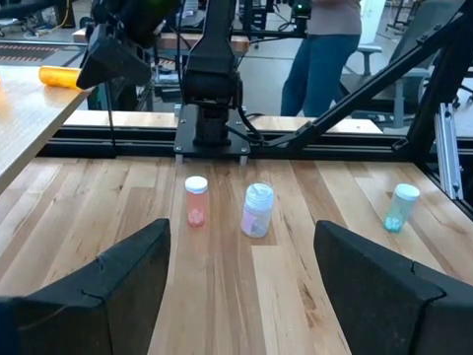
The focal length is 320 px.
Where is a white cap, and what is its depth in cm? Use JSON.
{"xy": [407, 191], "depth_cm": 38.2}
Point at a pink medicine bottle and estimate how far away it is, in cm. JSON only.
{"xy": [196, 183], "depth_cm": 37.6}
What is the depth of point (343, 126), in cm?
66.4
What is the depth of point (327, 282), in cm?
9.7
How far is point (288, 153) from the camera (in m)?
0.545
